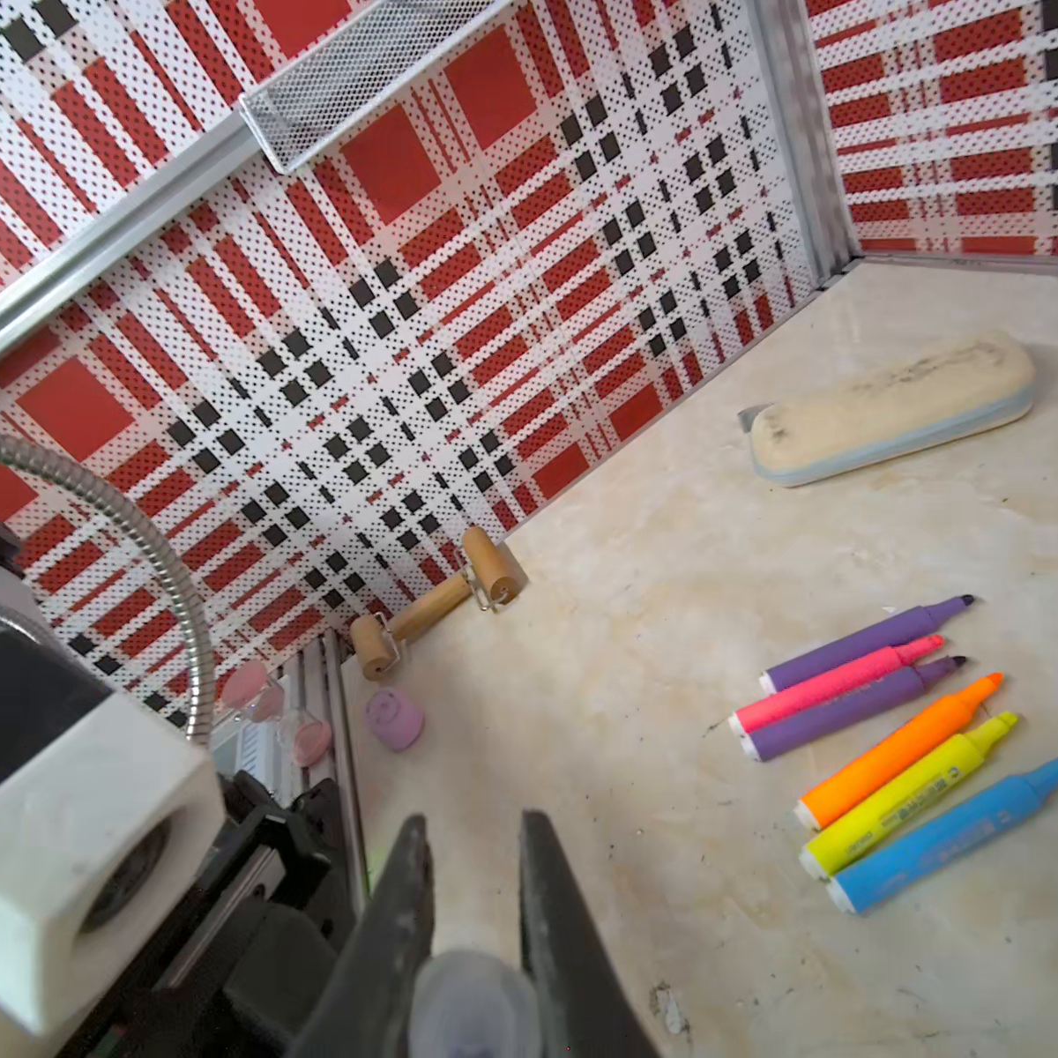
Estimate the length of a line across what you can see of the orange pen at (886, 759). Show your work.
True span ≈ 12.4 cm
Opposite edges: (802, 821), (1003, 676)
Span in pixels = sqrt((1003 - 802)^2 + (821 - 676)^2) = 248 px
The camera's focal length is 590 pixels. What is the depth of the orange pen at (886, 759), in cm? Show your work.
Depth = focal length * true span / span in pixels = 590 * 12.4 / 248 = 29.5 cm
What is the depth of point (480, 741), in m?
0.468
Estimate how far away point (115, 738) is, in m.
0.092
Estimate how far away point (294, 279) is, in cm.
56.1
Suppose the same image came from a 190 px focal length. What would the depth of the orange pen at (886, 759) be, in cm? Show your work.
Depth = focal length * true span / span in pixels = 190 * 12.4 / 248 = 9.5 cm
